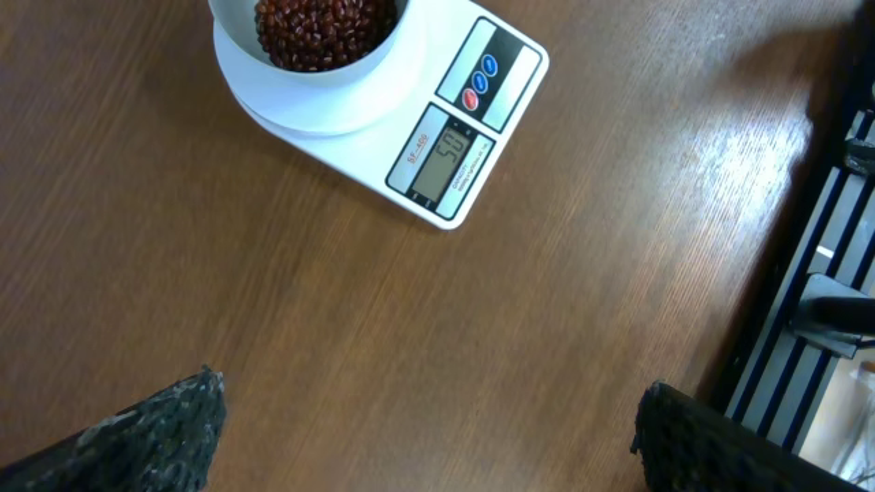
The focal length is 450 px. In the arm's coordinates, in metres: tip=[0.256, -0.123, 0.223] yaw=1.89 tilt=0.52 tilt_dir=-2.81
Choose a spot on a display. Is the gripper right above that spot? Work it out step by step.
Display: pixel (451, 148)
Spot straight below the gripper: (440, 312)
Error right in the picture ≈ 0.008 m
Error up in the picture ≈ 0.119 m
Picture right, in the arm's axes = (cos(yaw), sin(yaw)) = (cos(1.89), sin(1.89)) = (-0.314, 0.949)
Picture up, in the arm's axes = (-sin(yaw), cos(yaw)) = (-0.949, -0.314)
Move = error right * picture right + error up * picture up = 0.008 * (-0.314, 0.949) + 0.119 * (-0.949, -0.314) = (-0.115, -0.030) m
Target = tip + move = (0.256, -0.123) + (-0.115, -0.030) = (0.141, -0.153) m
Distance to move = sqrt((-0.115)^2 + (-0.030)^2) = 0.119 m
Lined up (within 0.02 m)? 0.119 >= 0.02, so no
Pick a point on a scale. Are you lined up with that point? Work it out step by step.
Scale: pixel (412, 127)
Spot straight below the gripper: (440, 312)
Error right in the picture ≈ -0.021 m
Error up in the picture ≈ 0.132 m
Picture right, in the arm's axes = (cos(yaw), sin(yaw)) = (cos(1.89), sin(1.89)) = (-0.314, 0.949)
Picture up, in the arm's axes = (-sin(yaw), cos(yaw)) = (-0.949, -0.314)
Move = error right * picture right + error up * picture up = -0.021 * (-0.314, 0.949) + 0.132 * (-0.949, -0.314) = (-0.119, -0.061) m
Target = tip + move = (0.256, -0.123) + (-0.119, -0.061) = (0.137, -0.184) m
Distance to move = sqrt((-0.119)^2 + (-0.061)^2) = 0.134 m
Lined up (within 0.02 m)? 0.134 >= 0.02, so no
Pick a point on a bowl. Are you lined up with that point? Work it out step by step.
Bowl: pixel (241, 33)
Spot straight below the gripper: (440, 312)
Error right in the picture ≈ -0.122 m
Error up in the picture ≈ 0.175 m
Picture right, in the arm's axes = (cos(yaw), sin(yaw)) = (cos(1.89), sin(1.89)) = (-0.314, 0.949)
Picture up, in the arm's axes = (-sin(yaw), cos(yaw)) = (-0.949, -0.314)
Move = error right * picture right + error up * picture up = -0.122 * (-0.314, 0.949) + 0.175 * (-0.949, -0.314) = (-0.128, -0.171) m
Target = tip + move = (0.256, -0.123) + (-0.128, -0.171) = (0.128, -0.294) m
Distance to move = sqrt((-0.128)^2 + (-0.171)^2) = 0.214 m
Lined up (within 0.02 m)? 0.214 >= 0.02, so no
